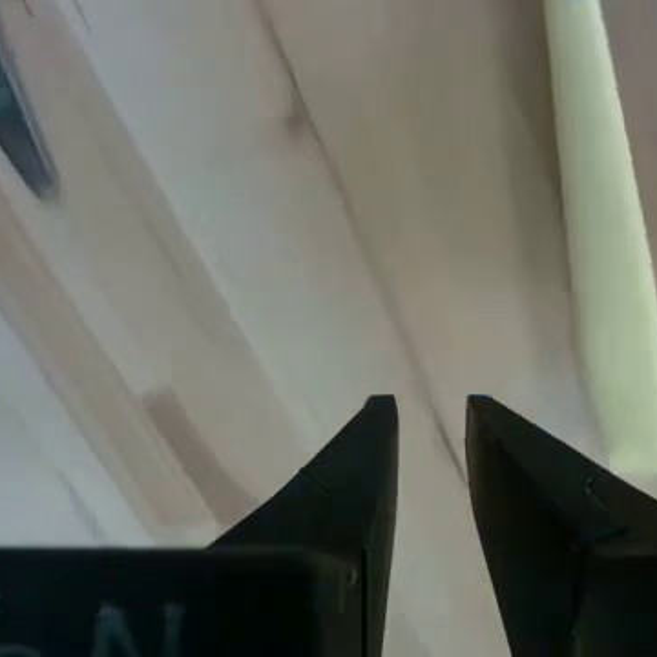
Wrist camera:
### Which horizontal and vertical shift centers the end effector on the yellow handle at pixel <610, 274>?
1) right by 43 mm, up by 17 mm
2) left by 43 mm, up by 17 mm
1)

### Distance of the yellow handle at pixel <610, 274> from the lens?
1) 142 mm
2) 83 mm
1)

